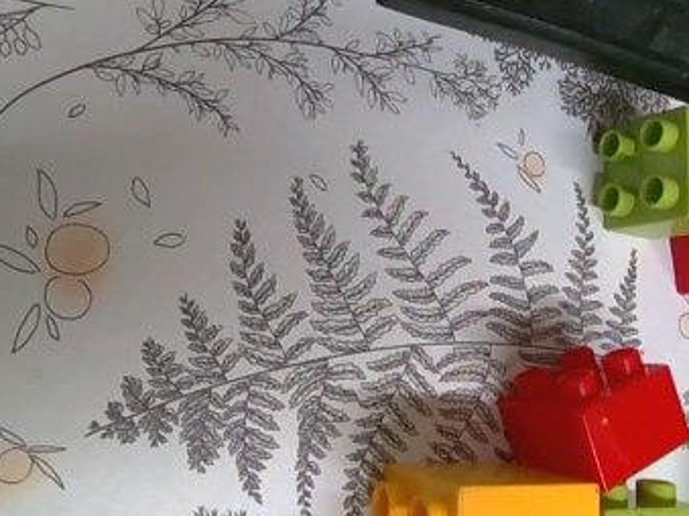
**Question:** Teleop here, how wide is the red lego @ (592, 419) so I can set the jaws, in millimeters?
**Answer:** 43 millimetres.

**Question:** Depth to the green brick @ (665, 185), please. Measure in millimeters.
**Answer:** 210 millimetres.

